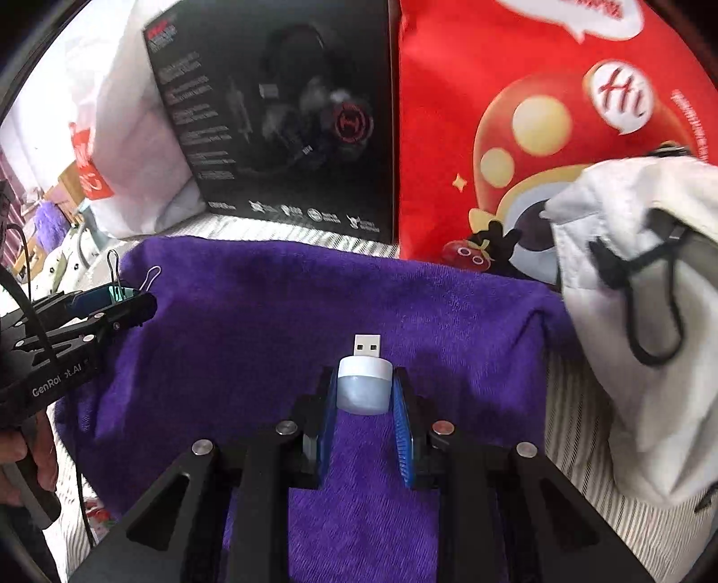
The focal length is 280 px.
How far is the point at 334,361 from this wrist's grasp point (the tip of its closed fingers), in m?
0.03

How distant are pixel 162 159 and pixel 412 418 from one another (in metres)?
0.30

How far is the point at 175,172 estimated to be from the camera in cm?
21.0

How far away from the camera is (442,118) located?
0.11 m

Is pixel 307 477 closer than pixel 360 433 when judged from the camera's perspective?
Yes

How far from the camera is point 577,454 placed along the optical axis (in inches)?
4.45

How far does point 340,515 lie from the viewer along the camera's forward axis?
110mm

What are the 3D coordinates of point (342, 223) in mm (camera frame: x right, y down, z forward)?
(-18, -64, 210)

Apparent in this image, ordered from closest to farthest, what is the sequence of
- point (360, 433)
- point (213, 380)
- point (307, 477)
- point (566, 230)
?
point (307, 477) → point (566, 230) → point (360, 433) → point (213, 380)

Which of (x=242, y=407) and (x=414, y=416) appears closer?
(x=414, y=416)

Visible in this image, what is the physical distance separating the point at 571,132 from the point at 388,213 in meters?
0.13

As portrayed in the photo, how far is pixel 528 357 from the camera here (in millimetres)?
121

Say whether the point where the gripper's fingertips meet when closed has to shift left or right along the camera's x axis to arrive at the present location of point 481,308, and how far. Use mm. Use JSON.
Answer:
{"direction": "right", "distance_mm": 63}

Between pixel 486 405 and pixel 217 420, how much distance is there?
0.508 ft

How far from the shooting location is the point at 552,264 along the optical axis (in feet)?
0.44

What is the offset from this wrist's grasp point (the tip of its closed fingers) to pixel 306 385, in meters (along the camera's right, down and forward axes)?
(-0.034, 0.009, 0.021)

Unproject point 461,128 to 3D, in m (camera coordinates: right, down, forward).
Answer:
(0.045, -0.083, 0.105)

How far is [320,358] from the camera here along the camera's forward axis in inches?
6.24

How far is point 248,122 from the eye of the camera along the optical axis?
153 millimetres

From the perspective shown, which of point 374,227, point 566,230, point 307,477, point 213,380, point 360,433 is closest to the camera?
point 307,477

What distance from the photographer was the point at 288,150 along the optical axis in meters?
0.17

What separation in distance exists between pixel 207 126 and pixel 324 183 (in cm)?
11.6

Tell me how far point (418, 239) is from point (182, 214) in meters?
0.26

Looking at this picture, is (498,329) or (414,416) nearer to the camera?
(414,416)

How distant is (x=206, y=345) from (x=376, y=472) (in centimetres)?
13.7

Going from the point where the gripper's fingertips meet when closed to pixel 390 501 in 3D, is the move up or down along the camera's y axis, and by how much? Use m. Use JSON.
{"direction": "down", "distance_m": 0.062}

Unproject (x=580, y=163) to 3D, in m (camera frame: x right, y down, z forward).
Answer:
(0.095, -0.063, 0.082)
